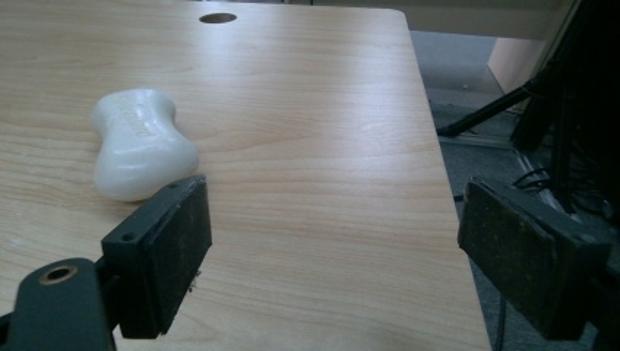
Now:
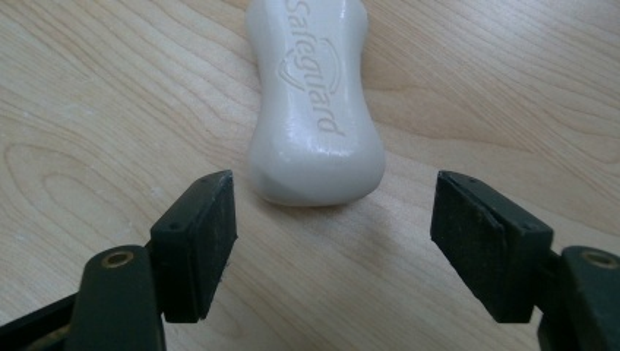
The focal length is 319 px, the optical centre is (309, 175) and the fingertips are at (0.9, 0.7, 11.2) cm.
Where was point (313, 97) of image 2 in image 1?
[133, 126]
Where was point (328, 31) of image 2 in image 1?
[141, 101]
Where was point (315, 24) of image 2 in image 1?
[132, 101]
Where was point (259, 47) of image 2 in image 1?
[98, 124]
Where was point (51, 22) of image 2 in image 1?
out of view
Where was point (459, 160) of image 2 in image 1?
[263, 153]
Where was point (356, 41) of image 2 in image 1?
[161, 103]
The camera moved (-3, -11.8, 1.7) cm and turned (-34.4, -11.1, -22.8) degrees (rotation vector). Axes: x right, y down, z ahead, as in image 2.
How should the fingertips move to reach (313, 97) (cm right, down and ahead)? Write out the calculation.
In image 1: (133, 126)
Lens distortion: small
Without the rotation = (133, 126) rotated by (34.4, 11.1, 22.8) degrees = (240, -187)
Shift in y = -187 - 97 = -284 px
Pixels from centre = -187 - 175 = -362 px
Depth = (focal length * move down - pixels from centre * move ahead) / shift = (319 * (-11.8) - (-362) * 1.7) / (-284) = (-3764.2 - (-615.4)) / (-284) = -3148.8 / (-284) = 11.1 cm
Right of the camera = (x - centre x) * depth / focal length = (313 - 309) * 11.1 / 319 = 0.1 cm
Down from the camera = (y - centre y) * depth / focal length = (97 - 175) * 11.1 / 319 = -2.7 cm
Offset = (right, down, depth) - fingertips = (0.1, -2.7, 11.1) - (0.9, 0.7, 11.2) = (-0.8, -3.4, -0.1) cm
Would closing now pinch that exact spot? no
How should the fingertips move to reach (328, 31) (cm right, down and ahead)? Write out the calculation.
In image 1: (141, 101)
Lens distortion: small
Without the rotation = (141, 101) rotated by (34.4, 11.1, 22.8) degrees = (257, -233)
Shift in y = -233 - 31 = -264 px
Pixels from centre = -233 - 175 = -408 px
Depth = (focal length * move down - pixels from centre * move ahead) / shift = (319 * (-11.8) - (-408) * 1.7) / (-264) = (-3764.2 - (-693.6)) / (-264) = -3070.6 / (-264) = 11.6 cm
Right of the camera = (x - centre x) * depth / focal length = (328 - 309) * 11.6 / 319 = 0.7 cm
Down from the camera = (y - centre y) * depth / focal length = (31 - 175) * 11.6 / 319 = -5.2 cm
Offset = (right, down, depth) - fingertips = (0.7, -5.2, 11.6) - (0.9, 0.7, 11.2) = (-0.2, -5.9, 0.4) cm
Would closing now pinch that exact spot? no
